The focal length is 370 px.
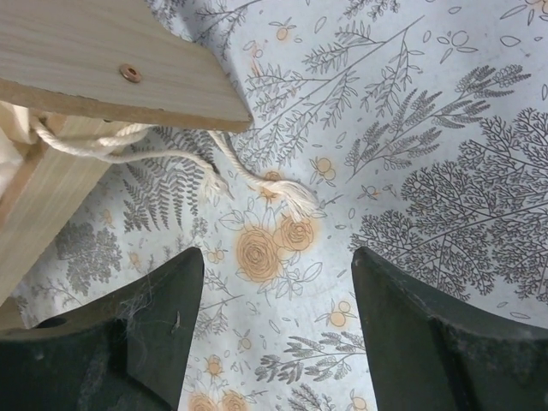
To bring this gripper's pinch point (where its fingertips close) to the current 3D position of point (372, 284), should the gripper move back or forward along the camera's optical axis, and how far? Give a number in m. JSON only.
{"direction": "back", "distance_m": 0.032}

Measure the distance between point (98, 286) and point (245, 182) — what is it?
0.790 feet

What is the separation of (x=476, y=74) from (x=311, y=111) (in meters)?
0.10

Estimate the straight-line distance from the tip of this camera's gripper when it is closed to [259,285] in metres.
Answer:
0.15

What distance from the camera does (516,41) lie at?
0.19 metres

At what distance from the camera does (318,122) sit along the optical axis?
25.0 cm

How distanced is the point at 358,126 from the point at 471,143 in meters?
0.07

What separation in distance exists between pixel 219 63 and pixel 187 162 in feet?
0.28

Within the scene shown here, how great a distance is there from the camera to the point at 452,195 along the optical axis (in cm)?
20.9

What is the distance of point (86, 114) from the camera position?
0.18 meters

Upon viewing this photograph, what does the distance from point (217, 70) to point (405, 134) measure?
149mm

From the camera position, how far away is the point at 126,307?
3.34 inches

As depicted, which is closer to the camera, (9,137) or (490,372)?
(490,372)

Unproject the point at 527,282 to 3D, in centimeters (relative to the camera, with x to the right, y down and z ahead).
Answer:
(13.5, 4.1, 19.3)

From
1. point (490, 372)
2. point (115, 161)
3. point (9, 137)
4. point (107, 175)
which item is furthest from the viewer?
point (107, 175)

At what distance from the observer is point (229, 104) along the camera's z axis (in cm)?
26.7

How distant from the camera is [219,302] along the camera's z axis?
31.6 cm

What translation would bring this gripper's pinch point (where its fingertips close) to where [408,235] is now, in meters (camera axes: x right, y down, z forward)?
(0.081, -0.002, 0.075)

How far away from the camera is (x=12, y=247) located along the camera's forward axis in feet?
0.93

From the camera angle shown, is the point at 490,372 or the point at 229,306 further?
the point at 229,306

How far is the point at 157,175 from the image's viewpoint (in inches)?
13.53

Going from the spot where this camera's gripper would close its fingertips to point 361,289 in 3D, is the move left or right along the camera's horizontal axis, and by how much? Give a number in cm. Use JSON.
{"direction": "right", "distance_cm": 3.1}

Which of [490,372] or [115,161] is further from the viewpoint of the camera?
[115,161]

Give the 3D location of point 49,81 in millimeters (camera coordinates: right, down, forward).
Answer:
(-96, -53, 159)

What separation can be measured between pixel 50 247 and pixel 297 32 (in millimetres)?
403

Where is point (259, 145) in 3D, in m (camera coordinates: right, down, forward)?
(-0.011, -0.044, 0.278)

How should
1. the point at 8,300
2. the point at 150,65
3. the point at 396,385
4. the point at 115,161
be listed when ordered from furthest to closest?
the point at 8,300 > the point at 115,161 > the point at 150,65 > the point at 396,385
